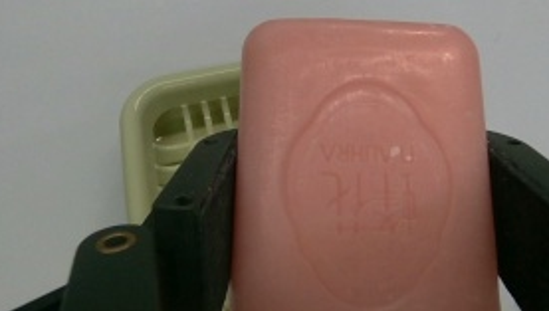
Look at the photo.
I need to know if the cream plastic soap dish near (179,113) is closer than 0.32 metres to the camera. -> yes
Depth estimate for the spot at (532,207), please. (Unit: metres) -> 0.069
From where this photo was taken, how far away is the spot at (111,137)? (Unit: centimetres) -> 21.1
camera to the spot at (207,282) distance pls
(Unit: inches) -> 2.8
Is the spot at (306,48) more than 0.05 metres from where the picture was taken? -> yes
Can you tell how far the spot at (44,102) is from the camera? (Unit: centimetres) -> 21.9
